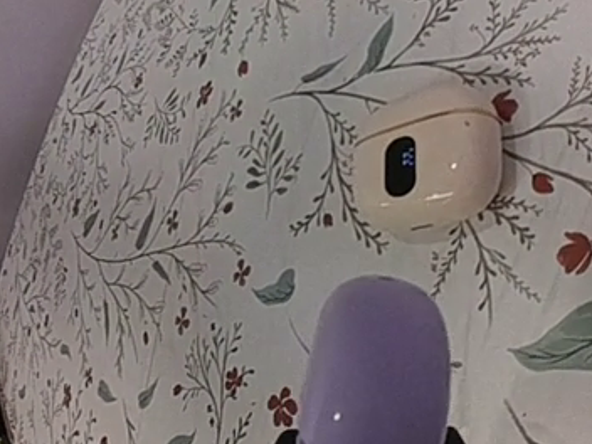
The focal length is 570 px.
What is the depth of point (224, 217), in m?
0.28
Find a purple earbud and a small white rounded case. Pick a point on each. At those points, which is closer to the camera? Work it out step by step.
Purple earbud: pixel (377, 387), depth ≈ 6.7 cm
Small white rounded case: pixel (429, 148), depth ≈ 16.9 cm
Depths: 6.7 < 16.9
Closer: purple earbud
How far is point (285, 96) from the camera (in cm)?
27.4
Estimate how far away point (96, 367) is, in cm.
33.7
